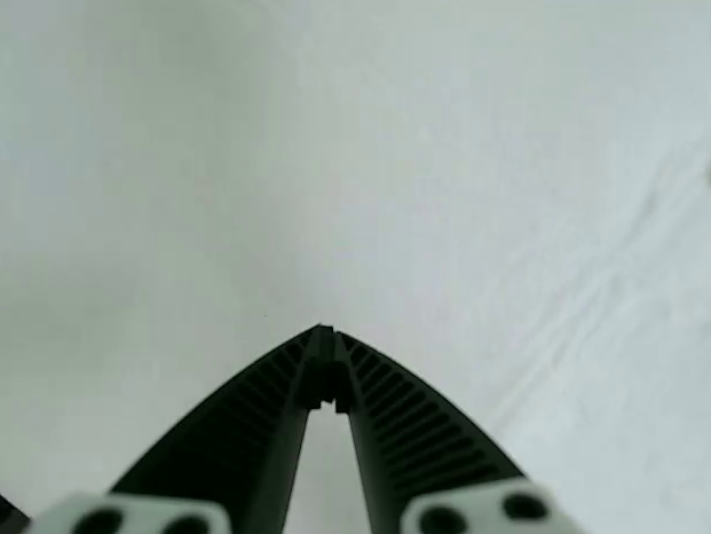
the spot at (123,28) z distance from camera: 268 millimetres.
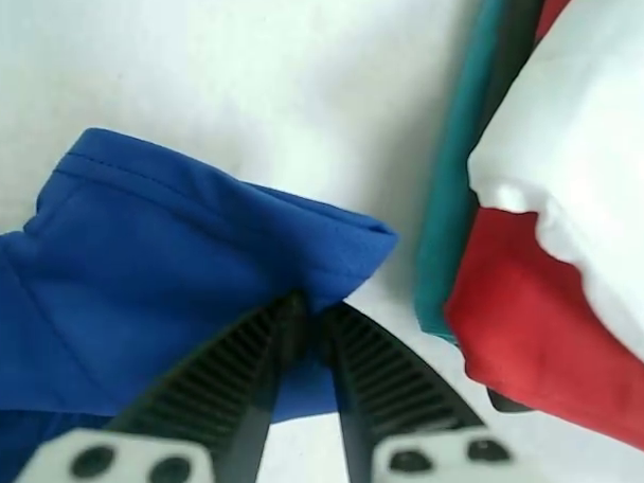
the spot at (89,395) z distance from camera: 149 millimetres.
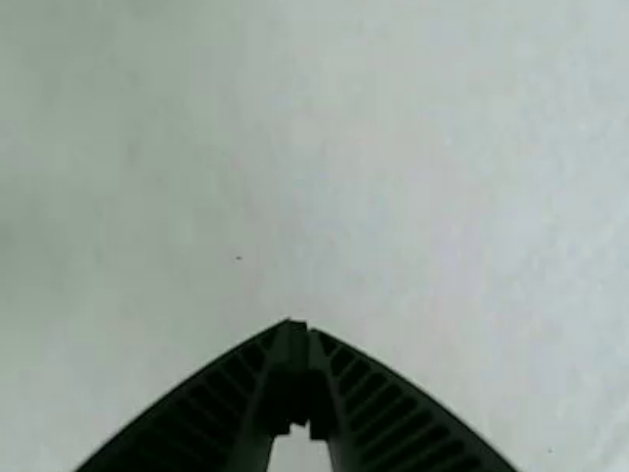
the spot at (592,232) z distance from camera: 200 millimetres.
